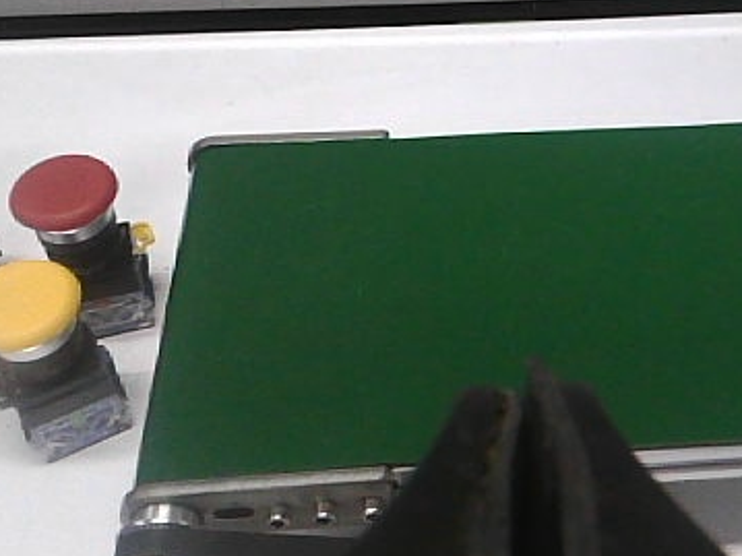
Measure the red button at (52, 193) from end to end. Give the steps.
Real span ≈ 3.7 cm
Edges: (11, 193), (114, 193)
Apparent span = 114 - 11 = 103 px
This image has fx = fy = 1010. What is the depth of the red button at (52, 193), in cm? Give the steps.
Distance = focal length × real span / apparent span = 1010 × 3.7 / 103 = 36.3 cm
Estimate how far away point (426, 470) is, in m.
0.094
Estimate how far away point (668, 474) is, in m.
0.326
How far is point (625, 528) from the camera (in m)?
0.083
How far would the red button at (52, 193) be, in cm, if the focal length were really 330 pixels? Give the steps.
Distance = focal length × real span / apparent span = 330 × 3.7 / 103 = 11.9 cm
